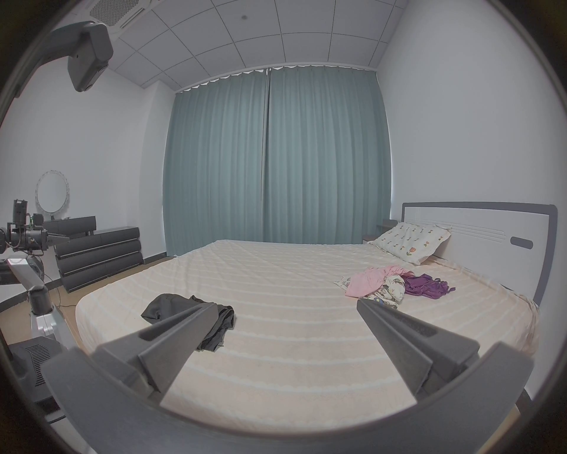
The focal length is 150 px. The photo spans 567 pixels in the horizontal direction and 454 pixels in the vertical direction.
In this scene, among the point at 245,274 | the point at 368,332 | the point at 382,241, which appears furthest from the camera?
the point at 382,241

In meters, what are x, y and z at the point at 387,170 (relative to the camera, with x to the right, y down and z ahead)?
(1.316, -0.725, 1.641)

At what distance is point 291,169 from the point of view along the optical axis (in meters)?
1.800

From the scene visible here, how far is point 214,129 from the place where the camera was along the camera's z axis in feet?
6.045

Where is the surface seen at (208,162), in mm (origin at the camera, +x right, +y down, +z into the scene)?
(-1051, -914, 1917)

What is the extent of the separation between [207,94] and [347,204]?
2.696 metres

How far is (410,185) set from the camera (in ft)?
4.155

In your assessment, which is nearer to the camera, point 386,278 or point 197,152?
point 386,278

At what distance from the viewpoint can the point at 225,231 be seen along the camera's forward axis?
6.622 feet

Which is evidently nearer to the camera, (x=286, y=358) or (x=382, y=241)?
(x=286, y=358)

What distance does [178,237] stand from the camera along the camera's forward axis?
2.128m

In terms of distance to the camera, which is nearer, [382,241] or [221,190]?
[382,241]

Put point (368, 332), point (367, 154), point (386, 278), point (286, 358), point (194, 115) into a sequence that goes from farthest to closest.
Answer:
point (194, 115) → point (367, 154) → point (386, 278) → point (368, 332) → point (286, 358)

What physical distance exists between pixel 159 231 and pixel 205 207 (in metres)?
0.941

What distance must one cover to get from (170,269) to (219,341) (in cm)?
67.2

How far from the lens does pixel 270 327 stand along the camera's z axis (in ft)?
1.384

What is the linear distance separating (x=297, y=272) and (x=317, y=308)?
330mm

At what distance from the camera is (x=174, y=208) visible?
2.066m

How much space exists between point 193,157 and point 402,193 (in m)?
2.778

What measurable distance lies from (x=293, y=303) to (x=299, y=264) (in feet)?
1.372

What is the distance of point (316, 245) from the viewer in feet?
4.953

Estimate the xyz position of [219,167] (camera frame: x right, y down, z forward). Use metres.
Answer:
(-0.859, -0.814, 1.910)

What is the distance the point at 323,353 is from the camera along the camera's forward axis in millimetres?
318
